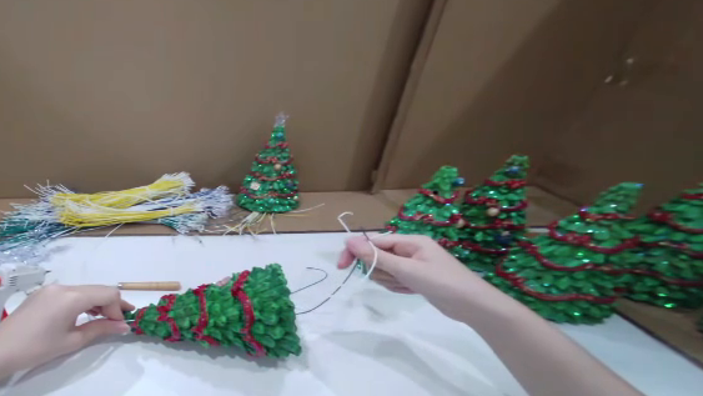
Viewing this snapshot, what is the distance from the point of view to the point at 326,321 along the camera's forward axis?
1.339 feet

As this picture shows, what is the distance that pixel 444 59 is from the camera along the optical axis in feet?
2.327

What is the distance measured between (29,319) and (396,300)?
365 mm

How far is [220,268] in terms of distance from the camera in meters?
0.463

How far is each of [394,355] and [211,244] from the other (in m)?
0.268

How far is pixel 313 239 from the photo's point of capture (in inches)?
22.73

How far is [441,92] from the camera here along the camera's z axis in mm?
733

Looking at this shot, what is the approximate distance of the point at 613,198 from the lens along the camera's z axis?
0.461 m

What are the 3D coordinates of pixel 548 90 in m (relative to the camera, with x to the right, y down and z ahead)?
(0.254, -0.202, 0.787)

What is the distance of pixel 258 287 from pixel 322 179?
0.490 metres

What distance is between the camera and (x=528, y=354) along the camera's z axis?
0.326 m

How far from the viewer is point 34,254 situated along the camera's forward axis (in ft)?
1.303

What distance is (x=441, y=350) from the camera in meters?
0.410

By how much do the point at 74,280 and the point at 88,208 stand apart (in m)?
0.163

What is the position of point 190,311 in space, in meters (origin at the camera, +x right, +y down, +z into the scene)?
(-0.121, 0.124, 0.300)

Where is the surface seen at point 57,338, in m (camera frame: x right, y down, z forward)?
(-0.201, 0.139, 0.225)

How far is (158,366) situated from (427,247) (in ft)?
0.854

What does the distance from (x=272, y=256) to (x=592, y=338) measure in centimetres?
30.5
